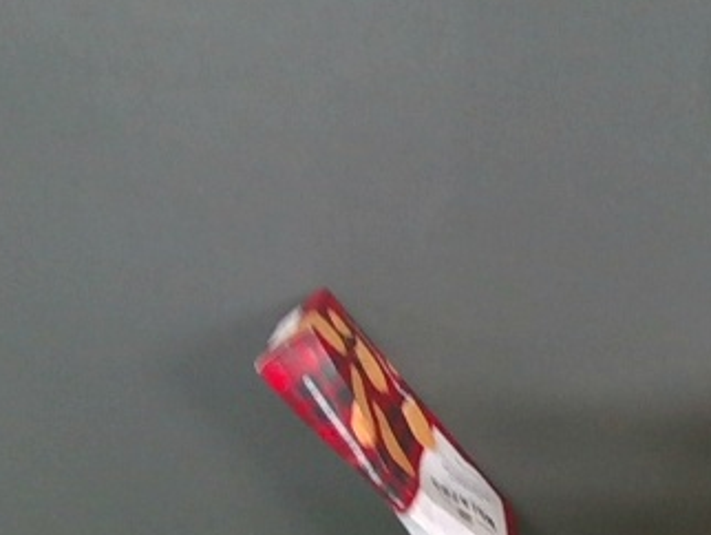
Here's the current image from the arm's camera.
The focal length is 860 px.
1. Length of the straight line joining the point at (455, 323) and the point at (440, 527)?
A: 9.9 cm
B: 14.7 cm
B: 14.7 cm
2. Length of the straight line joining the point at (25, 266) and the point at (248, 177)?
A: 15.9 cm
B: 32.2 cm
A: 15.9 cm
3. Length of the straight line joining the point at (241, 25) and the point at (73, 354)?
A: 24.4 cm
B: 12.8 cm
A: 24.4 cm
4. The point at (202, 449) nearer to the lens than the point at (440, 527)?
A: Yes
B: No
B: No
